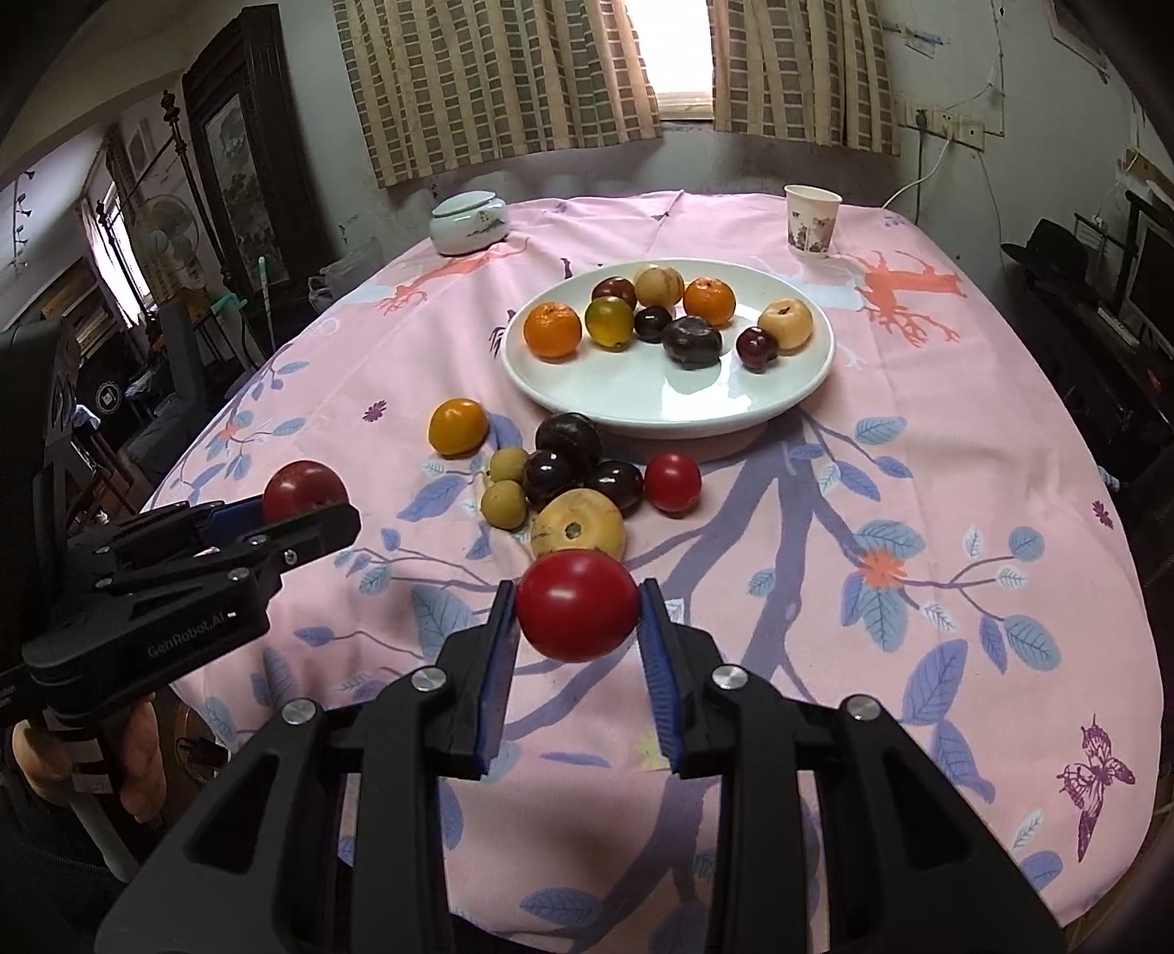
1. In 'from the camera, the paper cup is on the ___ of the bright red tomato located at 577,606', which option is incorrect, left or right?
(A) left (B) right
A
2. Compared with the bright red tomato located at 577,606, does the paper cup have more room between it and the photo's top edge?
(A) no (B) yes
A
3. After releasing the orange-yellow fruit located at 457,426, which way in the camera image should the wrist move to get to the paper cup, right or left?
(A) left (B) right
B
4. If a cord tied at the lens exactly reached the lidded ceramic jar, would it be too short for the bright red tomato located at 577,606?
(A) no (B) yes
A
